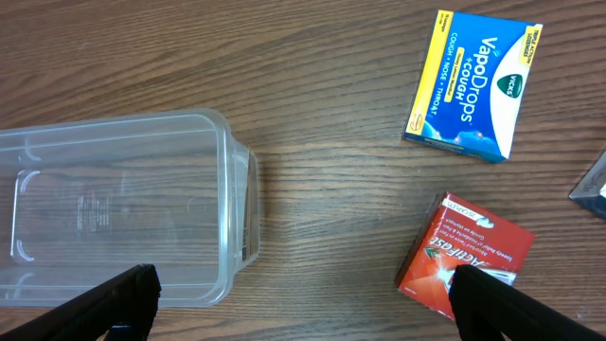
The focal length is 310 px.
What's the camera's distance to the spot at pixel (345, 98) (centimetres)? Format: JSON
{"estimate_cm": 29.8}

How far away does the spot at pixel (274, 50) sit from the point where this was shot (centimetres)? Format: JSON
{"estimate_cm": 31.8}

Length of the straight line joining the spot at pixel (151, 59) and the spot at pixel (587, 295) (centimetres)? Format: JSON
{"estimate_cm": 46.7}

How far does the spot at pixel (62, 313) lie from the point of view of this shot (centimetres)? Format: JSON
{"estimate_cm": 6.4}

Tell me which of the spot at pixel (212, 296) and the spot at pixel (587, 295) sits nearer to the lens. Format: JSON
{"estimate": "spot at pixel (212, 296)"}

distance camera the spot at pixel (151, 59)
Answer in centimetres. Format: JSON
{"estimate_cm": 34.6}

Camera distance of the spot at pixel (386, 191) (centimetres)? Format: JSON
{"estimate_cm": 28.1}

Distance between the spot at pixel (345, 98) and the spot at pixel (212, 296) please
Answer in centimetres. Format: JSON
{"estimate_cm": 20.8}

